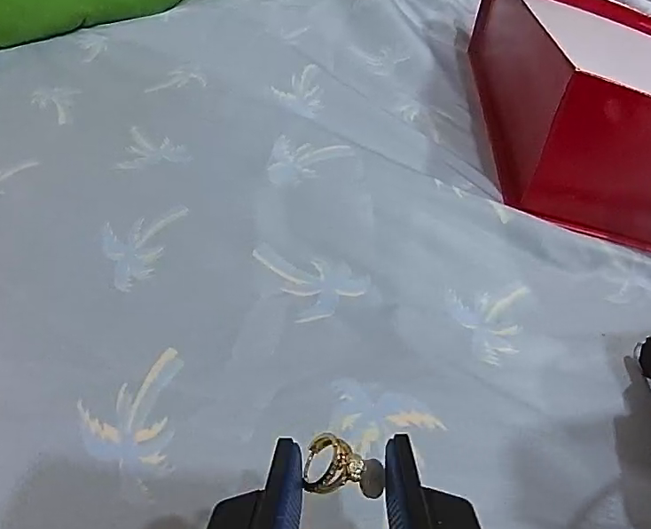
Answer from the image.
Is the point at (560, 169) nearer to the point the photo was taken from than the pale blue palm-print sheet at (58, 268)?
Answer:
No.
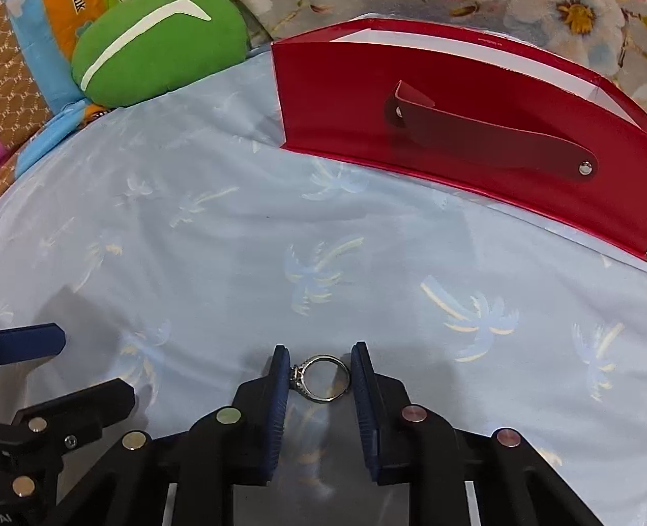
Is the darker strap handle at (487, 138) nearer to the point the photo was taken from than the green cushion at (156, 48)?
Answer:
Yes.
